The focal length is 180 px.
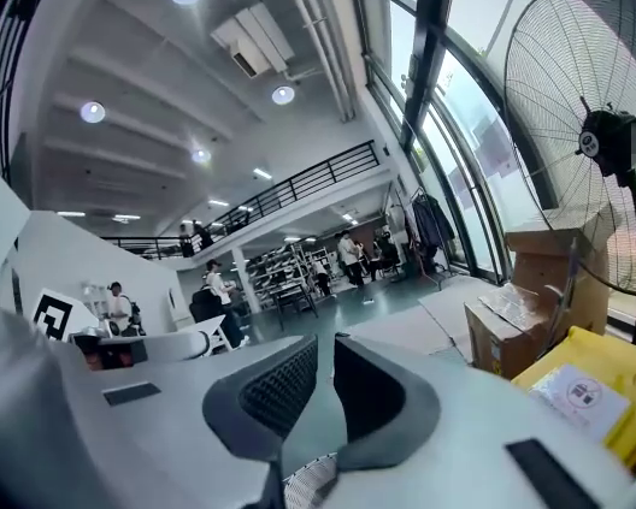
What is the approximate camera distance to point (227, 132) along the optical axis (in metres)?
4.725

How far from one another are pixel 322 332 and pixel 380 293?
150.7 cm

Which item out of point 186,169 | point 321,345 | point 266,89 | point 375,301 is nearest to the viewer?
point 321,345

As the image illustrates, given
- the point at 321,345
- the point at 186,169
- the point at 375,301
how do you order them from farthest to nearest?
1. the point at 186,169
2. the point at 375,301
3. the point at 321,345

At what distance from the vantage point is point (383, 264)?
5497 mm

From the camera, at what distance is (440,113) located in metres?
1.469

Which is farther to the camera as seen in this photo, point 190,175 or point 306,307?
point 190,175

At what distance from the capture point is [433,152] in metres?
2.160

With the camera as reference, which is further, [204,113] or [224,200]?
[224,200]

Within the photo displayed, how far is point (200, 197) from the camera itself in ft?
19.609

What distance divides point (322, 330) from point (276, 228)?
349.3cm

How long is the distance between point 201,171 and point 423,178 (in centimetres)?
686.4

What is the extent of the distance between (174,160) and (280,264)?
525.5cm

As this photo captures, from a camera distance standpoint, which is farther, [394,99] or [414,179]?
[414,179]

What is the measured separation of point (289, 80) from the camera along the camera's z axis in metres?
3.178

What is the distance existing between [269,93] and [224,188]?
345.1cm

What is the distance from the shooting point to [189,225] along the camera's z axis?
21.571ft

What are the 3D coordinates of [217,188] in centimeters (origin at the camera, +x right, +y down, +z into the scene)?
(-361.1, -232.4, 586.2)

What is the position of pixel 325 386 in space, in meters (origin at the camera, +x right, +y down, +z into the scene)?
(0.054, 1.108, 1.348)

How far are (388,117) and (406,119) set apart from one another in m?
1.243

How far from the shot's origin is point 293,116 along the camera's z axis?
479.7 cm

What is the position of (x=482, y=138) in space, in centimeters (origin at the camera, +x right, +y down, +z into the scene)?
(146.7, -102.9, 109.7)

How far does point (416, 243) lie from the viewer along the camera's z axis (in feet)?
9.155
